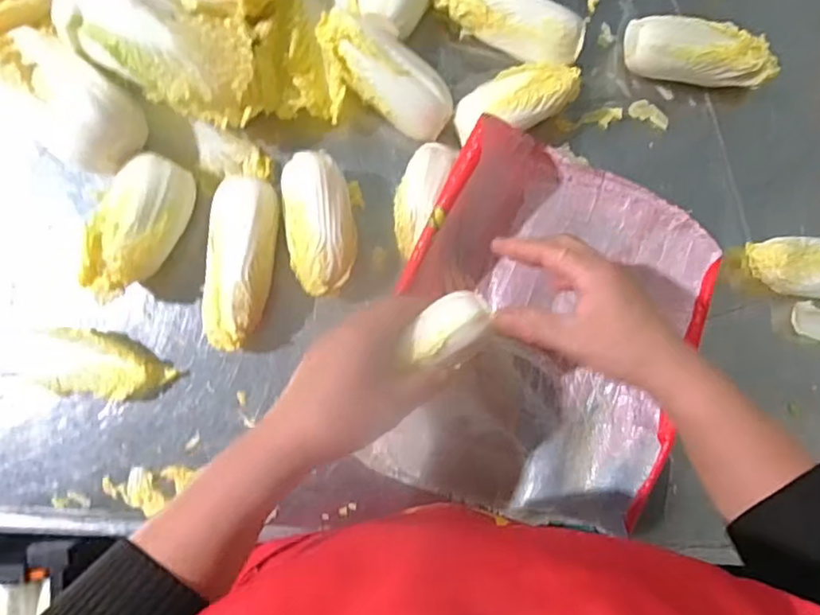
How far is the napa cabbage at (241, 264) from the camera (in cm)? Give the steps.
Edges: (247, 176), (231, 352)
Real span ≈ 13.6 cm
Apparent span = √((247 - 231)² + (352 - 176)²) = 177 px
Focal length ≈ 600 px
Distance from the camera = focal length × real span / apparent span = 600 × 13.6 / 177 = 46.1 cm
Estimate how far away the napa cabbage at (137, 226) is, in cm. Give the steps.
Edges: (175, 163), (94, 295)
Real span ≈ 11.6 cm
Apparent span = √((175 - 94)² + (295 - 163)²) = 155 px
Distance from the camera = focal length × real span / apparent span = 600 × 11.6 / 155 = 44.9 cm
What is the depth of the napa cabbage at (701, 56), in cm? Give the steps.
Edges: (622, 44), (779, 69)
Real span ≈ 13.1 cm
Apparent span = √((779 - 622)² + (69 - 44)²) = 159 px
Distance from the camera = focal length × real span / apparent span = 600 × 13.1 / 159 = 49.4 cm
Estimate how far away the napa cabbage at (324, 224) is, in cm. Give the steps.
Edges: (309, 150), (329, 294)
Real span ≈ 11.4 cm
Apparent span = √((329 - 309)² + (294 - 150)²) = 145 px
Distance from the camera = focal length × real span / apparent span = 600 × 11.4 / 145 = 47.2 cm
